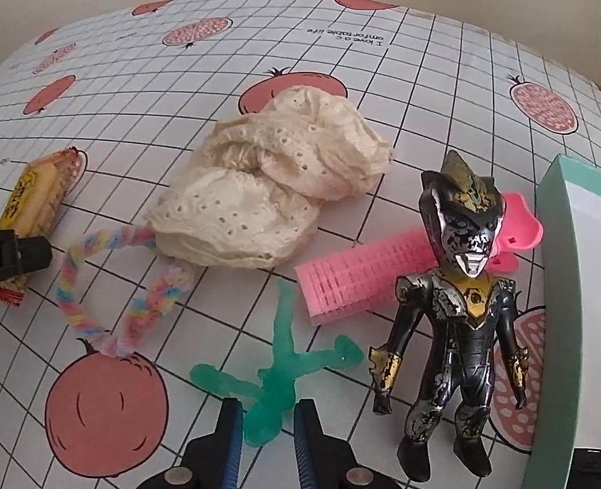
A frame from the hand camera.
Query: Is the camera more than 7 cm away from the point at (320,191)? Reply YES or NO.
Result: YES
